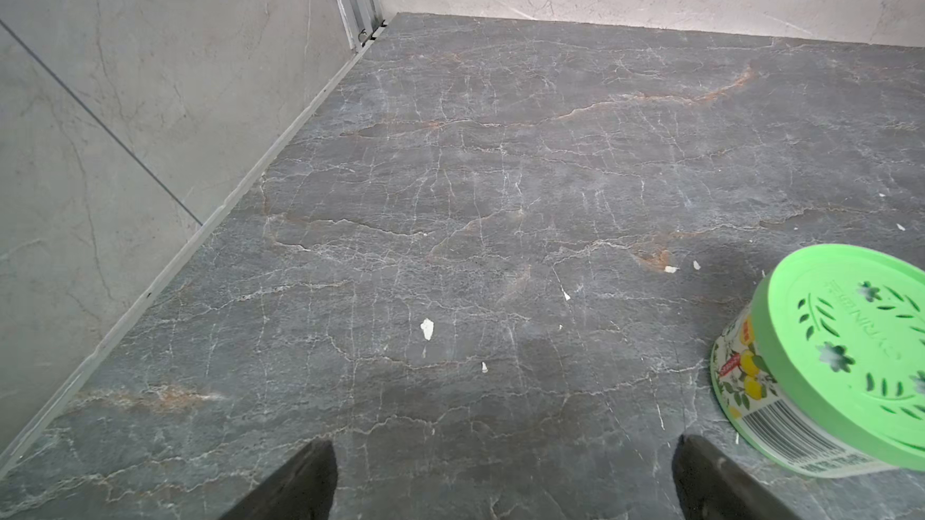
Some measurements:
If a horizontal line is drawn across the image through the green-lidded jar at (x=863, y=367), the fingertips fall below it.
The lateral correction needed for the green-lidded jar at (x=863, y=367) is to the right.
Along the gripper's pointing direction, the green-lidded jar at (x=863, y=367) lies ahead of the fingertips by 0.02 meters.
